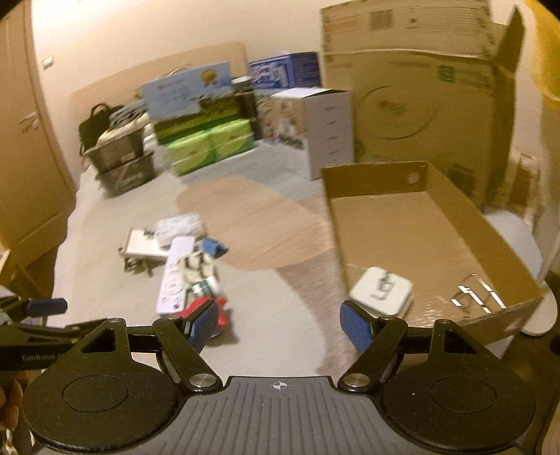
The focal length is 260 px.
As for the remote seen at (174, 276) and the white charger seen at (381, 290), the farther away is the remote.
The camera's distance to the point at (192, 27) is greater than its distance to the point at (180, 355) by 1.270 metres.
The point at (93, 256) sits 0.446 metres from the camera.
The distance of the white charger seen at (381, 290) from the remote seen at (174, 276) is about 0.268 metres.
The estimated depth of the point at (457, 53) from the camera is 0.250 metres.
